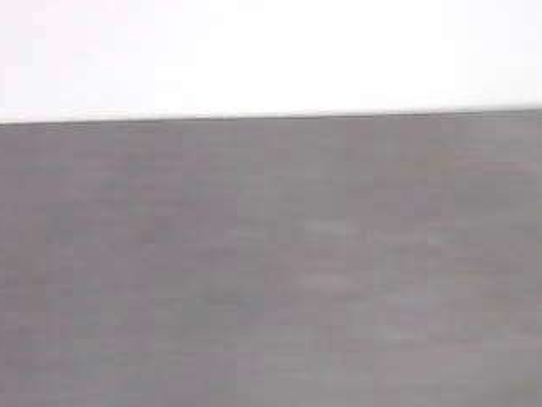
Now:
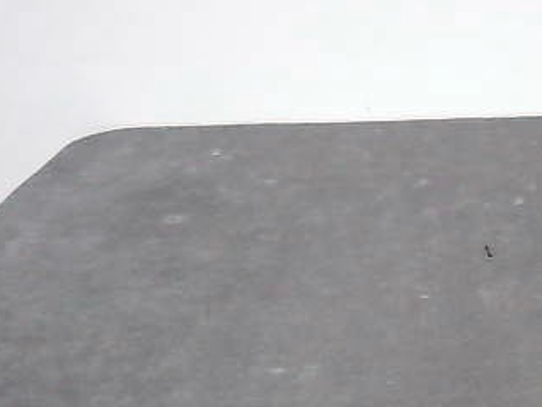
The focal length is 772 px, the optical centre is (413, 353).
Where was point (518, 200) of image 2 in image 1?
[225, 233]
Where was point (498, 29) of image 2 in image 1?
[194, 40]
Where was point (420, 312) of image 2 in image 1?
[138, 379]
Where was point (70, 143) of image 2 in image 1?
out of view
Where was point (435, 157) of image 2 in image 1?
[143, 176]
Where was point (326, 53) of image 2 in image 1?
[14, 60]
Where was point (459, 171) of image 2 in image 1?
[167, 195]
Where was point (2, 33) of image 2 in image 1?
out of view
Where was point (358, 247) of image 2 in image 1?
[73, 302]
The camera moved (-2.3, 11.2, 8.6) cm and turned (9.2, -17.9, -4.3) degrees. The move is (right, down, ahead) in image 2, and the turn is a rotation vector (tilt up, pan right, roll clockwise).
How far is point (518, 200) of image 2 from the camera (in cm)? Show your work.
In image 1: (225, 233)
Lens distortion: small
Corrected for the turn = (225, 233) rotated by (-9.2, 17.9, 4.3) degrees = (475, 356)
Parallax in y = 356 - 200 = 156 px
Pixels from centre = 356 - 353 = 3 px
Depth = (focal length × move down - pixels from centre × move ahead) / parallax = (772 × 11.2 - 3 × 8.6) / 156 = (8646.4 - 25.8) / 156 = 8620.6 / 156 = 55.3 cm
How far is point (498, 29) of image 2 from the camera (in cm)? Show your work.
In image 1: (194, 40)
Lens distortion: small
Corrected for the turn = (194, 40) rotated by (-9.2, 17.9, 4.3) degrees = (463, 179)
Parallax in y = 179 - 29 = 150 px
Pixels from centre = 179 - 353 = -174 px
Depth = (focal length × move down - pixels from centre × move ahead) / parallax = (772 × 11.2 - (-174) × 8.6) / 150 = (8646.4 - (-1496.4)) / 150 = 10142.8 / 150 = 67.6 cm
